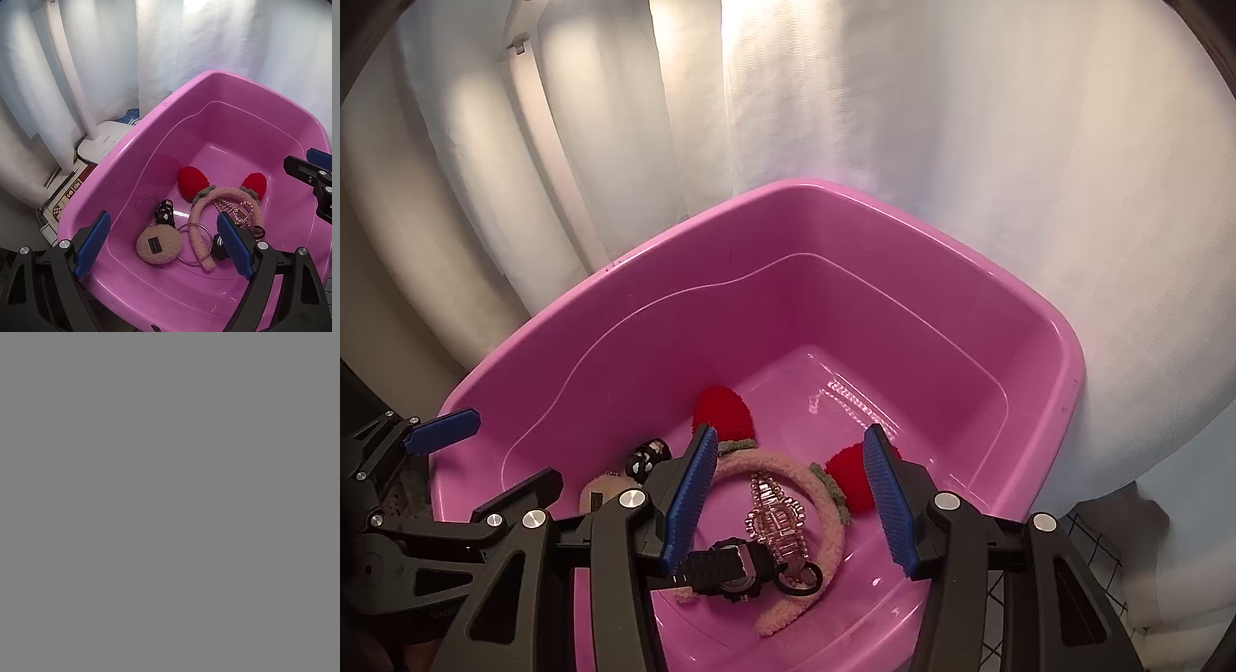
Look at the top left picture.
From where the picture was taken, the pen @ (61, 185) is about 0.32 metres away.
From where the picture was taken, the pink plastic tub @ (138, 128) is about 0.15 metres away.
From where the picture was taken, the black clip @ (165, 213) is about 0.25 metres away.
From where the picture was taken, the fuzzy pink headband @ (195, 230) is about 0.25 metres away.
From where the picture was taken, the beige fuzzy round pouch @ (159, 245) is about 0.21 metres away.
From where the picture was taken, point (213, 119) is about 0.32 metres away.
